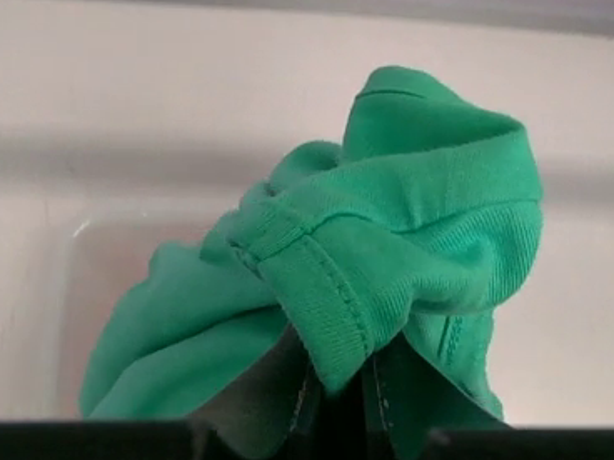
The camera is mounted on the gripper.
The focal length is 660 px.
Input: What's the range from the camera to the spot at pixel 479,40 (centimetres)?
Output: Its depth is about 65.7 cm.
Input: What's the range from the camera to the spot at pixel 44,112 (centimetres)?
Output: Its depth is about 59.3 cm.
Input: What's the range from the camera to the spot at pixel 349,334 (centimetres)?
Output: Its depth is about 9.5 cm.
Input: What's the range from the camera to the spot at pixel 591,222 (centimetres)?
Output: Its depth is about 60.3 cm.
